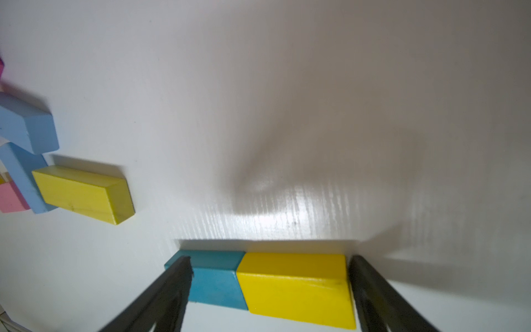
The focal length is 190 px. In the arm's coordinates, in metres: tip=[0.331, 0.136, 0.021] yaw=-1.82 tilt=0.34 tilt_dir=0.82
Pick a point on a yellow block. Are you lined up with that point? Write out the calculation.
Yellow block: at (295, 290)
Going straight down, the gripper lands at: (271, 259)
Error right in the image: about 0.015 m
Error up in the image: about -0.010 m
Image right, in the arm's axes = (cos(yaw), sin(yaw)) = (cos(-1.82), sin(-1.82)) = (-0.247, -0.969)
Image up, in the arm's axes = (-sin(yaw), cos(yaw)) = (0.969, -0.247)
Move = error right * image right + error up * image up = 0.015 * (-0.247, -0.969) + (-0.010) * (0.969, -0.247) = (-0.013, -0.012) m
Goal = tip + move = (0.331, 0.136) + (-0.013, -0.012) = (0.318, 0.124) m
Length of the move = sqrt((-0.013)^2 + (-0.012)^2) = 0.018 m
Lined up (within 0.02 m)? 0.018 < 0.02, so yes
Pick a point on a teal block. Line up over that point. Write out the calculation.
Teal block: at (215, 284)
Going straight down, the gripper lands at: (271, 259)
Error right in the image: about -0.034 m
Error up in the image: about -0.023 m
Image right, in the arm's axes = (cos(yaw), sin(yaw)) = (cos(-1.82), sin(-1.82)) = (-0.247, -0.969)
Image up, in the arm's axes = (-sin(yaw), cos(yaw)) = (0.969, -0.247)
Move = error right * image right + error up * image up = -0.034 * (-0.247, -0.969) + (-0.023) * (0.969, -0.247) = (-0.014, 0.039) m
Goal = tip + move = (0.331, 0.136) + (-0.014, 0.039) = (0.317, 0.175) m
Length of the move = sqrt((-0.014)^2 + 0.039^2) = 0.041 m
Already lined up (within 0.02 m)? 0.041 >= 0.02, so no
